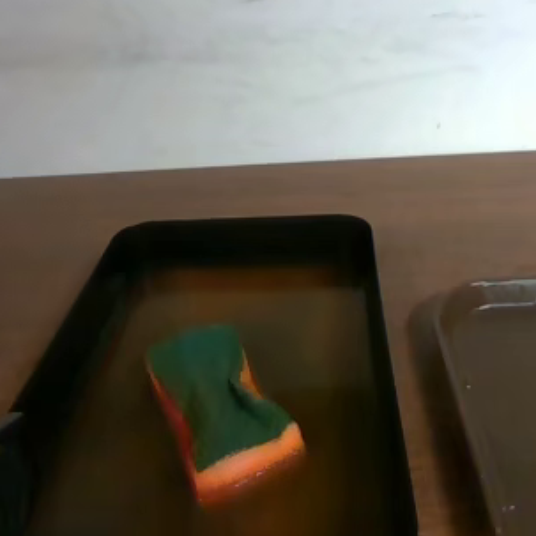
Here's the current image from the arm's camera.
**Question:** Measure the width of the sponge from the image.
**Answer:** 4.8 centimetres.

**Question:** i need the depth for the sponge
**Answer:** 26.8 centimetres.

